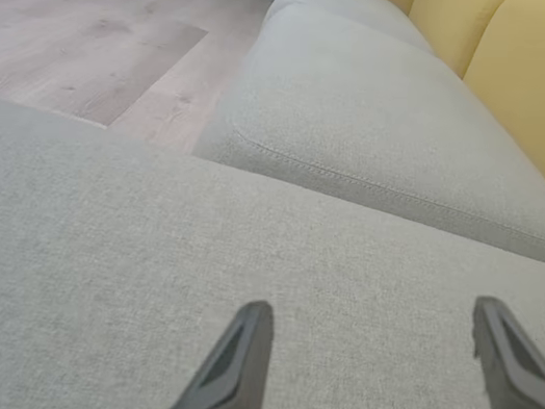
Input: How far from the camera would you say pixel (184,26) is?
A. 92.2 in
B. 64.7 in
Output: A. 92.2 in
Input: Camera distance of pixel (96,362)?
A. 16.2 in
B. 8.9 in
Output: B. 8.9 in
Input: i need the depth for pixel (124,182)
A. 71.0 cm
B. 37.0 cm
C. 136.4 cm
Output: B. 37.0 cm
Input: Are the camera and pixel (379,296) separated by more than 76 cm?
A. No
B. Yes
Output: A. No
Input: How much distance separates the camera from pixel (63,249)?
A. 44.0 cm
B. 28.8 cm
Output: B. 28.8 cm
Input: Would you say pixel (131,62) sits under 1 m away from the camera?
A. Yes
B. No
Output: B. No
